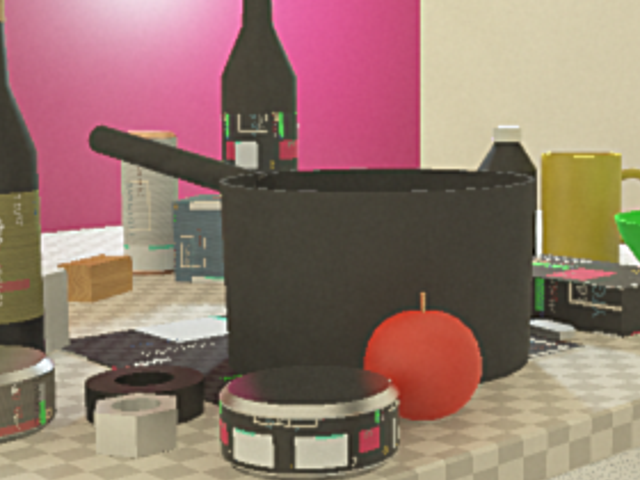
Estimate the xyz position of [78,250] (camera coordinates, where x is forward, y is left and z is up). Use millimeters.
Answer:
(1313, 263, -11)

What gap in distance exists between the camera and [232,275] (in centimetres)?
72.1

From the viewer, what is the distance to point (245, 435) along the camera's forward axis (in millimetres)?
533

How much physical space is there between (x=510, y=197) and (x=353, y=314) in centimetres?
11.7

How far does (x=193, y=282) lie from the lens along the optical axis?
1.080 meters

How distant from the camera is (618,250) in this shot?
3.651 ft

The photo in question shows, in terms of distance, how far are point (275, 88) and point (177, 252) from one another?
19.5 cm

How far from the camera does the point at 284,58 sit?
1.168 metres

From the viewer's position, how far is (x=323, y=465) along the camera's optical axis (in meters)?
0.524

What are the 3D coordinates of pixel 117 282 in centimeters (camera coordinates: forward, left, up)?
(102.2, 17.2, -3.6)

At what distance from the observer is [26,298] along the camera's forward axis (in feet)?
2.319

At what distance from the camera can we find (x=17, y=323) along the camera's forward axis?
704mm

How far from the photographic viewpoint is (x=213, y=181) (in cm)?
83.0

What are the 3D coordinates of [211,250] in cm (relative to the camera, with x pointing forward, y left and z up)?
(107.1, 9.7, -0.9)
